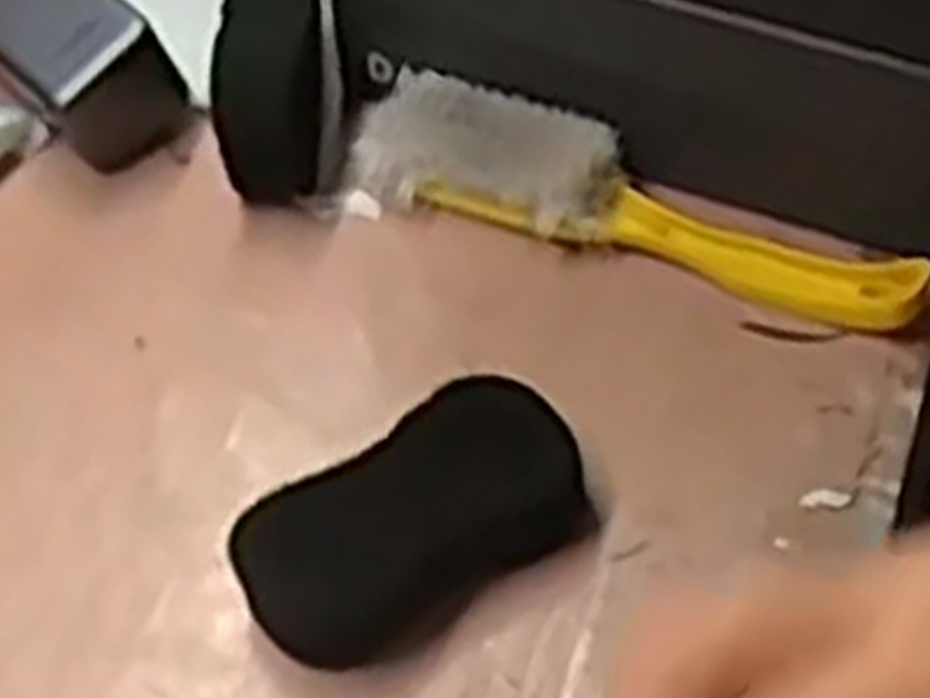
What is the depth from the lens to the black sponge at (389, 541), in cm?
64.6
